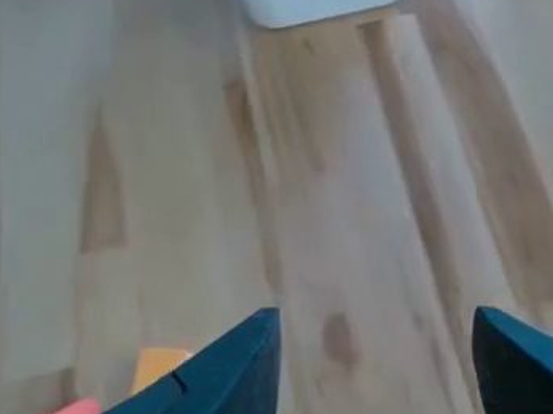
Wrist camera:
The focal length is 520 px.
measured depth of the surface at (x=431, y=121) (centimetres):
35
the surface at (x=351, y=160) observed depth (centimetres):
34
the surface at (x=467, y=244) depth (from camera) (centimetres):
31
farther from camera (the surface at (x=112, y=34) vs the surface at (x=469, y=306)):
surface at (x=112, y=34)
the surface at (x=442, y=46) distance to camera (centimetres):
37
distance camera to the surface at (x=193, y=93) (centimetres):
38
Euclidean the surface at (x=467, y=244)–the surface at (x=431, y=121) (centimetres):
9
